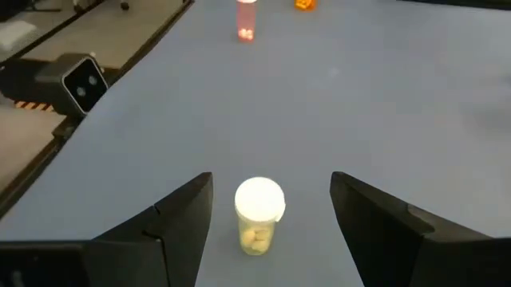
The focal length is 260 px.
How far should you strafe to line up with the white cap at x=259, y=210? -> It comes to 0.8 cm left.
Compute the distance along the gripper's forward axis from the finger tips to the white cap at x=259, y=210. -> Approximately 1.6 cm.
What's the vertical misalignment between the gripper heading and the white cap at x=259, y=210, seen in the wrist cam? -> You need 2.4 cm down.
